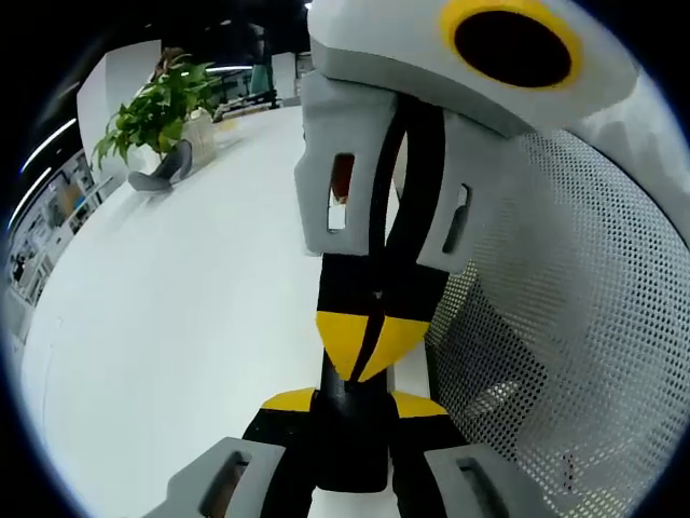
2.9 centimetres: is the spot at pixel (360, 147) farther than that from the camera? Yes
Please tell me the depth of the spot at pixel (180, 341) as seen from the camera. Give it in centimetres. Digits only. 13.8
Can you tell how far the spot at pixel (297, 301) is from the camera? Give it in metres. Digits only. 0.167
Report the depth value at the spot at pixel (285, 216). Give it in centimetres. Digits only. 23.9
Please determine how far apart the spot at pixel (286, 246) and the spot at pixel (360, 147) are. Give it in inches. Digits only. 6.3
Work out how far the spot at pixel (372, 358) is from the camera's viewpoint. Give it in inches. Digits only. 3.9
